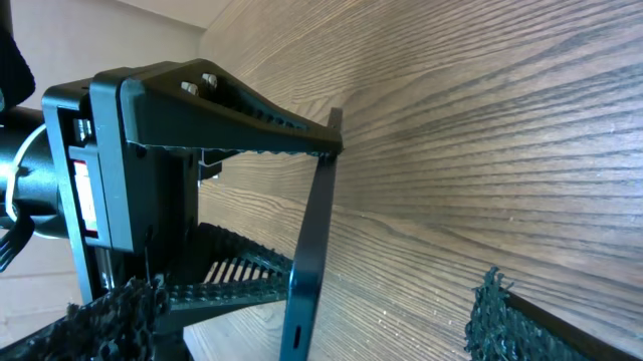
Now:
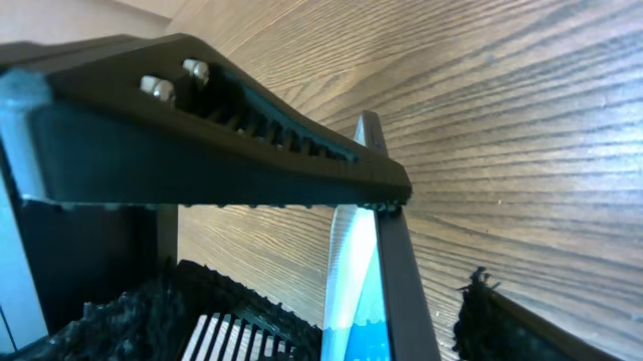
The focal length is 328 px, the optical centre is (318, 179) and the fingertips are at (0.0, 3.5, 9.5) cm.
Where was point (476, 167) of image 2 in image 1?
[490, 185]
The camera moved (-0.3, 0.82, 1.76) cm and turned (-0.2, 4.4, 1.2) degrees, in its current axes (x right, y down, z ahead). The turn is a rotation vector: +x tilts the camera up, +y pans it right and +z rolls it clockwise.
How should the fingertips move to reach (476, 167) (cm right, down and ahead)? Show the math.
Same point in image 1: (490, 185)
Lens distortion: small
Corrected for the turn = (490, 185) rotated by (0.2, -4.4, -1.2) degrees = (459, 180)
Disparity in x = 459 - 476 = -17 px
Pixels from centre = 459 - 318 = 141 px
Depth = (focal length * move right - pixels from centre * move ahead) / disparity = (328 * (-0.3) - 141 * 1.76) / (-17) = (-98.4 - 248.16) / (-17) = -346.56 / (-17) = 20.4 cm
Right of the camera = (x - centre x) * depth / focal length = (476 - 318) * 20.4 / 328 = 9.8 cm
Down from the camera = (y - centre y) * depth / focal length = (167 - 179) * 20.4 / 328 = -0.7 cm
From the fingertips = (right, down, depth) - fingertips = (9.8, -0.7, 20.4) - (0.0, 3.5, 9.5) = (9.8, -4.2, 10.9) cm
Between the fingers? no
